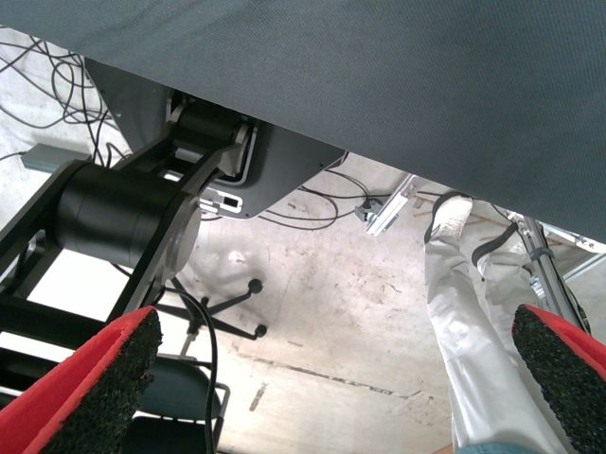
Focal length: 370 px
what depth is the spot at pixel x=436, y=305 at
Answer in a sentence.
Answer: It's about 43.1 inches away.
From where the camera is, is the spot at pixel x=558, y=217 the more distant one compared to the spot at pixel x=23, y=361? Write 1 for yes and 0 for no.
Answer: 0
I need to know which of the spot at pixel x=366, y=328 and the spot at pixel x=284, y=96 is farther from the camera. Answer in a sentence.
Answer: The spot at pixel x=366, y=328 is further.
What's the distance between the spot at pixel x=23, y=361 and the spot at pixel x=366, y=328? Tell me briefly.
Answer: Roughly 72.3 inches in a straight line.
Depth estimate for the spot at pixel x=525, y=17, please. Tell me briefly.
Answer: About 5.6 inches.
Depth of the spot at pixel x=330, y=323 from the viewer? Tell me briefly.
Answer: About 81.7 inches.
